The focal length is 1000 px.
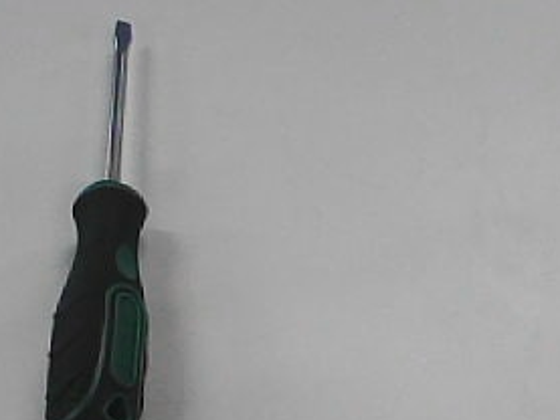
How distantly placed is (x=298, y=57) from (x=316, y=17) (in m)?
0.03

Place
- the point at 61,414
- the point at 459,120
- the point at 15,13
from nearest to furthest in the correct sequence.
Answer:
the point at 61,414 < the point at 459,120 < the point at 15,13

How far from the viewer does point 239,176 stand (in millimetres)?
375

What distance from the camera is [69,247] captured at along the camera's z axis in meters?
0.36

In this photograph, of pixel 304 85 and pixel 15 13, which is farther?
pixel 15 13

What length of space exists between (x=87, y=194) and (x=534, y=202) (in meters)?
0.16

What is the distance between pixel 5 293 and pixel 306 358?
11.1cm

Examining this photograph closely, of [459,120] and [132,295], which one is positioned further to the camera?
[459,120]

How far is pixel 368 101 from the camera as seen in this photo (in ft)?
1.29

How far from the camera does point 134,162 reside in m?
0.39

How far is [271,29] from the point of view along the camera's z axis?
0.43 metres

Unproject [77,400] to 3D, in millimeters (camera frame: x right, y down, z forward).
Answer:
(-61, 57, 296)

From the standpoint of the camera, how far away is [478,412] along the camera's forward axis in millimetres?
303

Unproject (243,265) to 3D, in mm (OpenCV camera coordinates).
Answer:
(-13, 19, 348)

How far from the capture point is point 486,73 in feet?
1.30

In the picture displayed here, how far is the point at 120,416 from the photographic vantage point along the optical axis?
0.30 meters

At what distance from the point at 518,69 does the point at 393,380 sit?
0.15 metres

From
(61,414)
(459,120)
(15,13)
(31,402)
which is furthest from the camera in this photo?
(15,13)

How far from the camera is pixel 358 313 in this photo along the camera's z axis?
12.99 inches

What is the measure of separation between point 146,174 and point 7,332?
0.08 meters

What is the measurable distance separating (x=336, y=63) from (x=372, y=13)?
3.2 centimetres

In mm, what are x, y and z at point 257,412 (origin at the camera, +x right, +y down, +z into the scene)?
(-7, 63, 309)

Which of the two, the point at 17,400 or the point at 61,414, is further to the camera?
the point at 17,400
